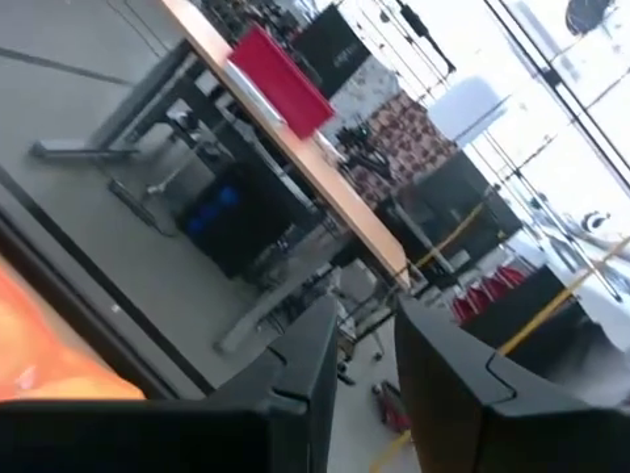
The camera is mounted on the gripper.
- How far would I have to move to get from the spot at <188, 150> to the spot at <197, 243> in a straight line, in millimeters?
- 632 mm
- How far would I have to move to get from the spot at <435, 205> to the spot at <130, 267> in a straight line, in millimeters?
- 1750 mm
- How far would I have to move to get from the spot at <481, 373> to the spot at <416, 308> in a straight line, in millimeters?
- 31 mm
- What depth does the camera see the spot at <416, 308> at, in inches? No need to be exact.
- 4 in
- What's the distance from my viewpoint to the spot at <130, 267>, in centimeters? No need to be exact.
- 192 cm
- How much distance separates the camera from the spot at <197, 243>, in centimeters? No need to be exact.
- 252 cm
